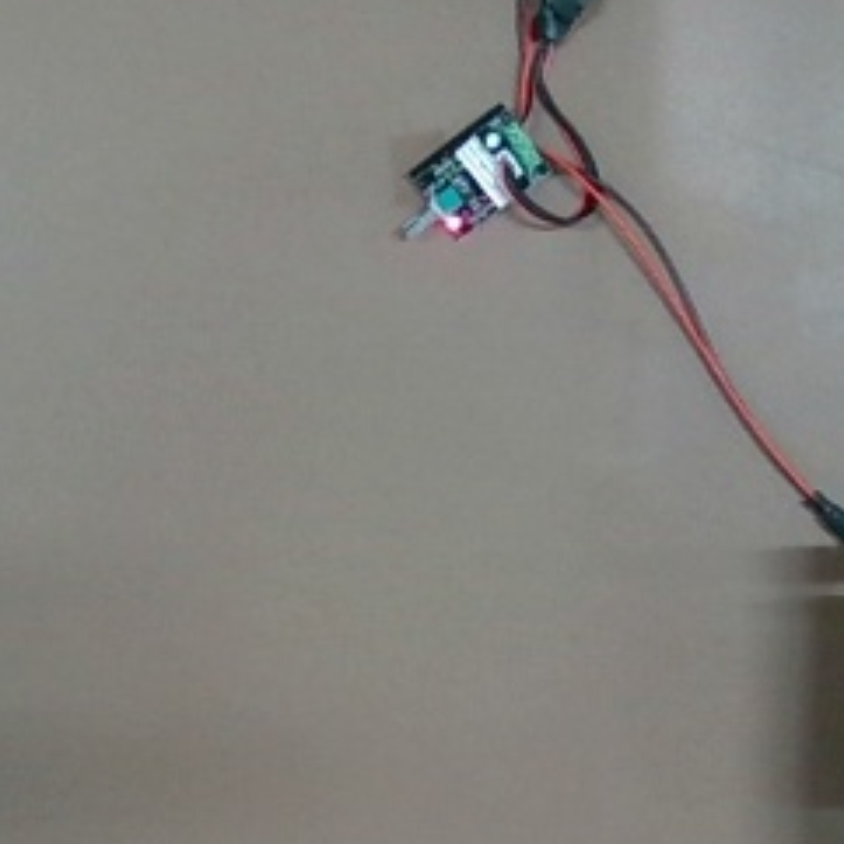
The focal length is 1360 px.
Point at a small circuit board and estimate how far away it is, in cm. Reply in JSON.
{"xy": [471, 180], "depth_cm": 56.8}
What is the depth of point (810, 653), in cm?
59.9
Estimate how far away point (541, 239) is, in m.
0.580
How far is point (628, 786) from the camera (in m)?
0.606
